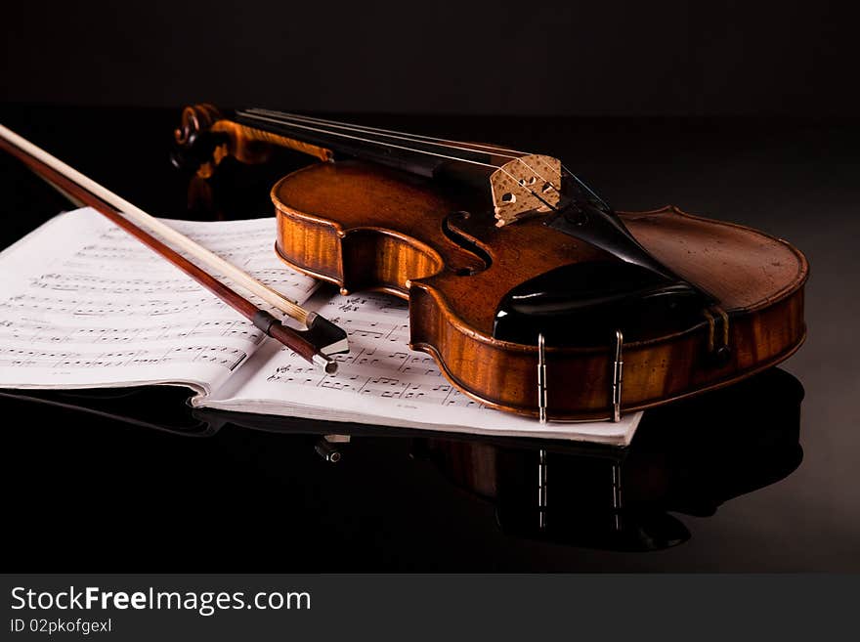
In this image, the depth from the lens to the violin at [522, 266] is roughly 94.7 cm.
